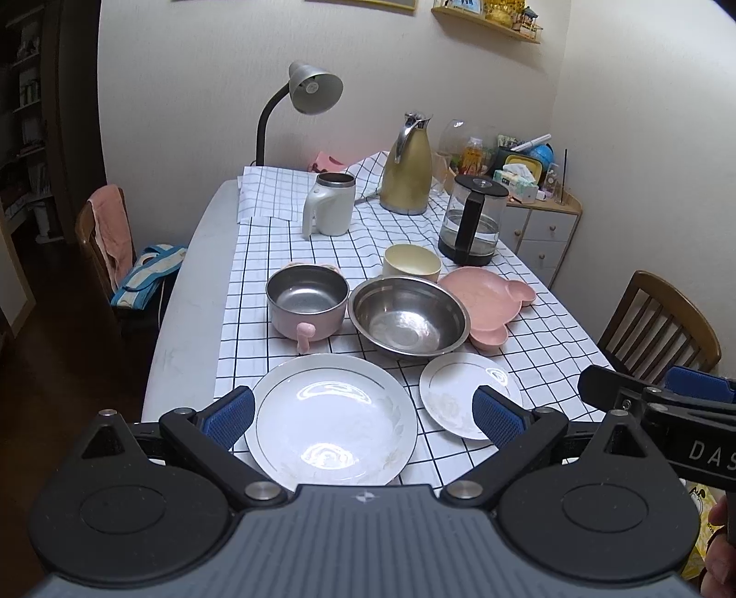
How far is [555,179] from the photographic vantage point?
121.3cm

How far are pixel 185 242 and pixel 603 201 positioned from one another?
1653mm

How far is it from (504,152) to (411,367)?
1089mm

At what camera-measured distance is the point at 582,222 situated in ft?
3.910

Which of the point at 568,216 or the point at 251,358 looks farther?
the point at 568,216

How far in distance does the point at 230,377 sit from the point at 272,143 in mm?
946

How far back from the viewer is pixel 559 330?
59.8cm

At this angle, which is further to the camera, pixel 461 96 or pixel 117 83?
pixel 461 96

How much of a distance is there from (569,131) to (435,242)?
99.5 cm

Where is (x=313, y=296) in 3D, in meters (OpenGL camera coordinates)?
(-0.080, 0.015, -0.548)

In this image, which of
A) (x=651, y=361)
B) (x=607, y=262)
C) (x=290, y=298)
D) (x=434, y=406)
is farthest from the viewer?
(x=607, y=262)

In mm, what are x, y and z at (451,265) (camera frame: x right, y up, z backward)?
(193, 90, -736)

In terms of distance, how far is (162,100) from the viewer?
0.863 metres

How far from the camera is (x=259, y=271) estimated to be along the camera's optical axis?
0.642 m

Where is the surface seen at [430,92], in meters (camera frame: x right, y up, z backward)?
(0.250, 0.797, -1.088)

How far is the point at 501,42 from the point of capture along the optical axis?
3.231 feet

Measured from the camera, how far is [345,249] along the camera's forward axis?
0.738 meters

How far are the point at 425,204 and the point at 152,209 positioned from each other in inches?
38.92

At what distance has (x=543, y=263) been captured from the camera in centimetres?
130.9

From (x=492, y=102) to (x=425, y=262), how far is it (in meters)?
0.999

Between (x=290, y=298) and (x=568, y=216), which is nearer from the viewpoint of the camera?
(x=290, y=298)

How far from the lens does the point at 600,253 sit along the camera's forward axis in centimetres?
112.0

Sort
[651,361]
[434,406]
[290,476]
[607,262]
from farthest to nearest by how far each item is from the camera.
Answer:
[607,262] → [651,361] → [434,406] → [290,476]
